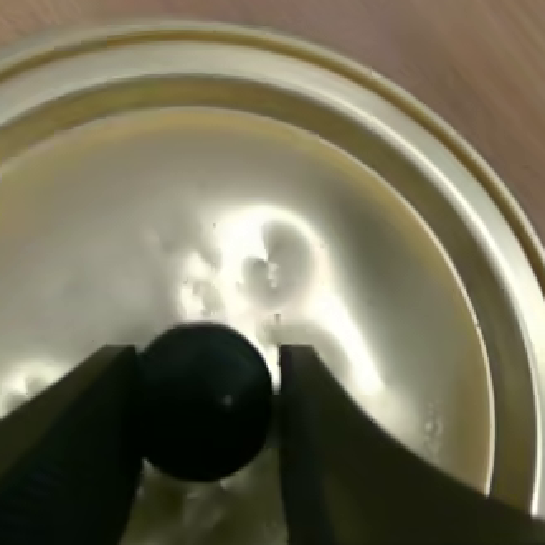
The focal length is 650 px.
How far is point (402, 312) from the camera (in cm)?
14.6
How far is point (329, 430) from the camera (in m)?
0.084
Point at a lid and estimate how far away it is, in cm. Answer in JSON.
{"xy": [283, 228], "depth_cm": 14.3}
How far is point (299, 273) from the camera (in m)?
0.143
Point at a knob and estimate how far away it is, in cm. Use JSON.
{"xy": [208, 383], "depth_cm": 11.6}
